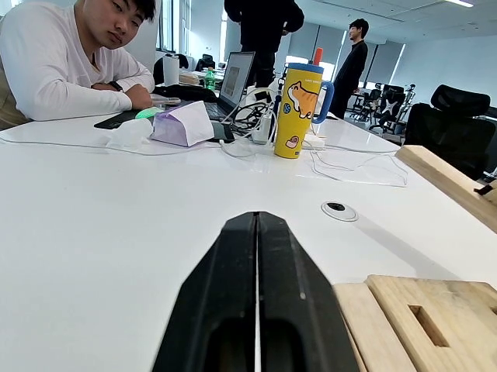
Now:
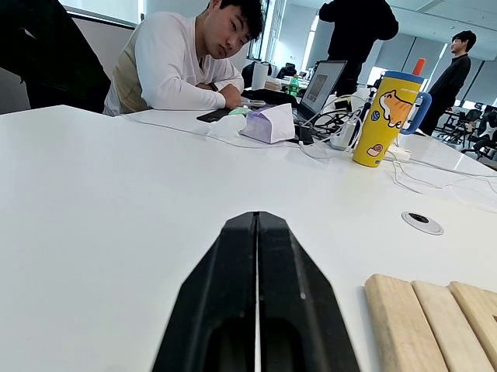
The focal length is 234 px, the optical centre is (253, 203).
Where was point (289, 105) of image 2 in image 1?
[201, 102]
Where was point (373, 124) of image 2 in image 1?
[286, 116]
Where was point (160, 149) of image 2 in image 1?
[38, 174]
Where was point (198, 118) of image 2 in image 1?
[96, 125]
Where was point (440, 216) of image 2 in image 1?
[354, 201]
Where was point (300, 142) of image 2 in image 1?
[221, 141]
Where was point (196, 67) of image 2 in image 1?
[87, 65]
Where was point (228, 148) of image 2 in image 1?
[135, 159]
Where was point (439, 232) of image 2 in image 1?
[354, 218]
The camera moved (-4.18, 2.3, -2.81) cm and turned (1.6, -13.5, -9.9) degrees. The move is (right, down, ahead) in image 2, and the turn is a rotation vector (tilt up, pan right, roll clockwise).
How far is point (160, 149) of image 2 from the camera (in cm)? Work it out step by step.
In image 1: (38, 174)
Lens distortion: small
With the camera's turn undone = (38, 174) rotated by (-1.6, 13.5, 9.9) degrees = (129, 158)
Parallax in x = 129 - 160 = -31 px
Pixels from centre = 129 - 253 = -124 px
Depth = (focal length * move right - pixels from centre * move ahead) / parallax = (234 * (-4.18) - (-124) * (-2.81)) / (-31) = (-978.12 - 348.44) / (-31) = -1326.56 / (-31) = 42.8 cm
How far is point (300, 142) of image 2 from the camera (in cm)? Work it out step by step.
In image 1: (221, 141)
Lens distortion: small
With the camera's turn undone = (221, 141) rotated by (-1.6, 13.5, 9.9) degrees = (287, 148)
Parallax in x = 287 - 300 = -13 px
Pixels from centre = 287 - 253 = 34 px
Depth = (focal length * move right - pixels from centre * move ahead) / parallax = (234 * (-4.18) - 34 * (-2.81)) / (-13) = (-978.12 - (-95.54)) / (-13) = -882.58 / (-13) = 67.9 cm
